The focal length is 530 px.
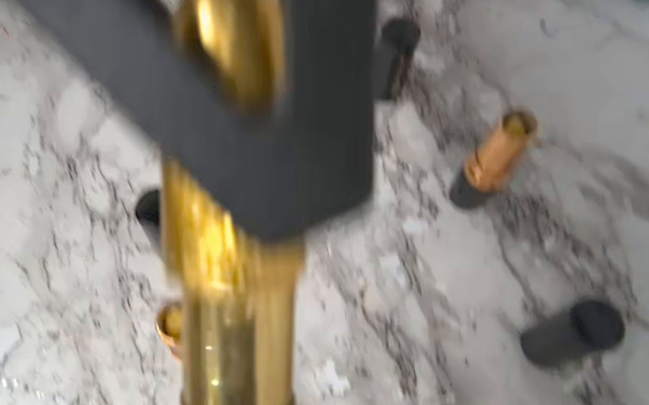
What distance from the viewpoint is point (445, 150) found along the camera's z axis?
12.11 inches

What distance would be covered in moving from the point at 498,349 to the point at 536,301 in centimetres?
3.0

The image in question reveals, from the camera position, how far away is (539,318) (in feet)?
0.91

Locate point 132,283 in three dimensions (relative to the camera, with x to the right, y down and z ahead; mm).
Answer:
(-98, 39, 260)

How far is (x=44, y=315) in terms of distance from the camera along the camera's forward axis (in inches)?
9.79

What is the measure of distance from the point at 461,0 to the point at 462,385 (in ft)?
0.70

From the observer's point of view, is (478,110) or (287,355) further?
(478,110)

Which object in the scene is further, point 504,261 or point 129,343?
point 504,261

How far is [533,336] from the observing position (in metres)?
0.26

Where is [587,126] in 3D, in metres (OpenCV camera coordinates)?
(0.138, -0.039, 0.322)

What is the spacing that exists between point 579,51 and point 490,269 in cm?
14.3

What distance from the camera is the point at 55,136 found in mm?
287

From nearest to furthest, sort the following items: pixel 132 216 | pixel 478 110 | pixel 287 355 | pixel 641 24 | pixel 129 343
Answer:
pixel 287 355, pixel 129 343, pixel 132 216, pixel 478 110, pixel 641 24

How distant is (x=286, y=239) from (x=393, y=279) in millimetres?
221

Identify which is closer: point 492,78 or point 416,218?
point 416,218

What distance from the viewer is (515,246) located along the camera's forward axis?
29.0cm

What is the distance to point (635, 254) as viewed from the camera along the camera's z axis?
29.5 centimetres

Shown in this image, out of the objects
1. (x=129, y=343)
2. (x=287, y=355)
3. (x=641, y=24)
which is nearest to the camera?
(x=287, y=355)

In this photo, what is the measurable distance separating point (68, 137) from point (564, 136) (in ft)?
0.90

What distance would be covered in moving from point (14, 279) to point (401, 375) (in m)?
0.20

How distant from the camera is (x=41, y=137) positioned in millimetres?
286

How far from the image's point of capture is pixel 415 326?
10.57 inches

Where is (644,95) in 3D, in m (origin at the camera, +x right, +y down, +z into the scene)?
(0.171, -0.056, 0.333)
